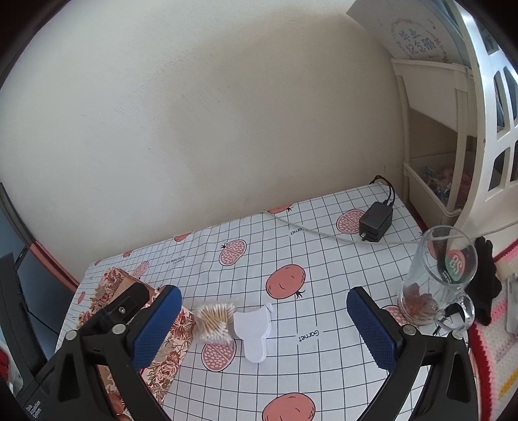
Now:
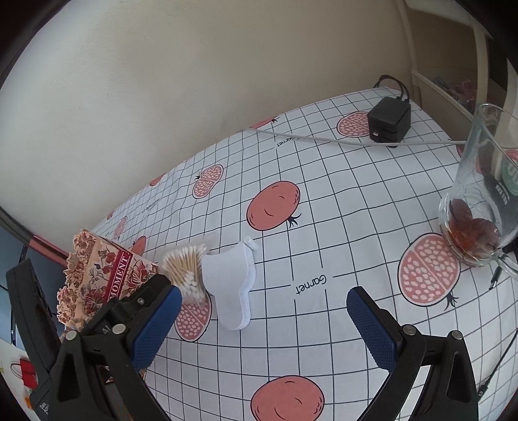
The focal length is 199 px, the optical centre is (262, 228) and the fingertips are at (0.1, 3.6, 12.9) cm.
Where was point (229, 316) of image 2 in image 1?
[252, 353]
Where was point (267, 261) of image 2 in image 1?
[280, 320]
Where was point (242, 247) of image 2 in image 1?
[265, 309]
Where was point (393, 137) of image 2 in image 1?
[375, 237]
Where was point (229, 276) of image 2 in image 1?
[255, 328]
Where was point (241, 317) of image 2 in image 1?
[261, 354]
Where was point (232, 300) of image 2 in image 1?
[256, 343]
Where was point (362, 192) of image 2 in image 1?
[347, 278]
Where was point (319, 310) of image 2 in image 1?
[313, 351]
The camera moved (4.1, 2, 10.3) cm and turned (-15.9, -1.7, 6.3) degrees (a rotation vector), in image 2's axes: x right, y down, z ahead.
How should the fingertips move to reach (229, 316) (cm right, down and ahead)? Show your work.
Same point in image 1: (252, 353)
Lens distortion: too large to triangulate
Depth ~ 17.1 cm
Right of the camera ~ -3.1 cm
Down from the camera ~ 8.2 cm
Offset = (right, down, depth) - fingertips = (-3.1, 8.2, 17.1) - (0.1, 3.6, 12.9) = (-3.2, 4.6, 4.2) cm
Between the fingers? no
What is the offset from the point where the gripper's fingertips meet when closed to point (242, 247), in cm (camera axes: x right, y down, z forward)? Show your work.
Same point in image 1: (265, 309)
Lens distortion: small
Without the rotation = (265, 309) rotated by (15.9, 1.7, -6.3) degrees = (276, 249)
Disparity in x = 276 - 242 = 34 px
Pixels from centre = 276 - 262 = 14 px
Depth = (focal length * move right - pixels from centre * move ahead) / disparity = (199 * 4.1 - 14 * 10.3) / 34 = (815.9 - 144.2) / 34 = 671.7 / 34 = 19.8 cm
Right of the camera = (x - centre x) * depth / focal length = (242 - 262) * 19.8 / 199 = -2.0 cm
Down from the camera = (y - centre y) * depth / focal length = (247 - 228) * 19.8 / 199 = 1.9 cm
Offset = (right, down, depth) - fingertips = (-2.0, 1.9, 19.8) - (0.1, 3.6, 12.9) = (-2.1, -1.7, 6.9) cm
Between the fingers? no
